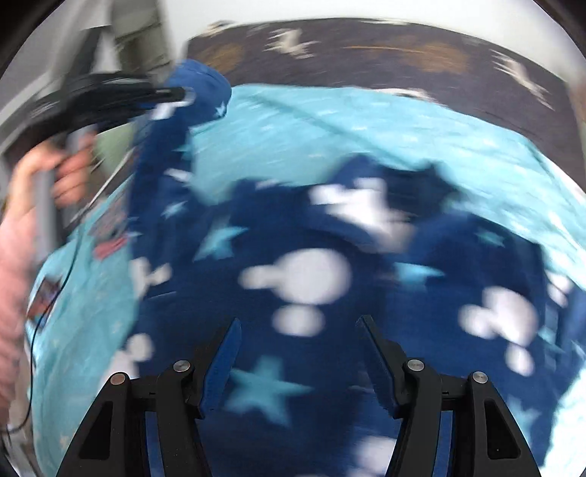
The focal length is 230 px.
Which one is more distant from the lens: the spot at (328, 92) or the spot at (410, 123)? spot at (328, 92)
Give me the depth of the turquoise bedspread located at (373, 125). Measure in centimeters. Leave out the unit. 50.3
